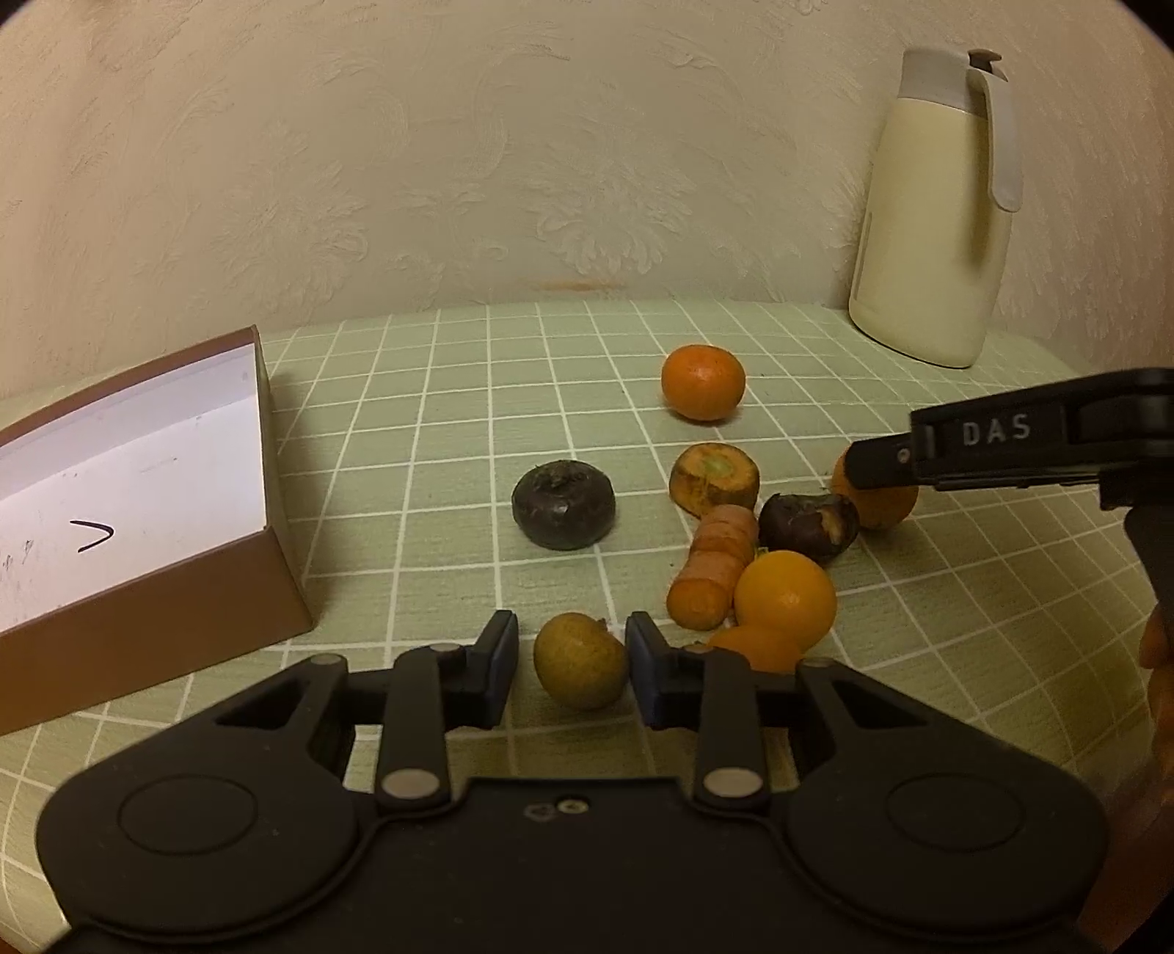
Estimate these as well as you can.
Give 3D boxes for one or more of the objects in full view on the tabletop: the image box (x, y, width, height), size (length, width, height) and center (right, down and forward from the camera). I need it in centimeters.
dark purple round vegetable: [511, 460, 105, 90]; [3.6, 2.4, 2.2]; [-0.8, 1.3, 20.5] cm

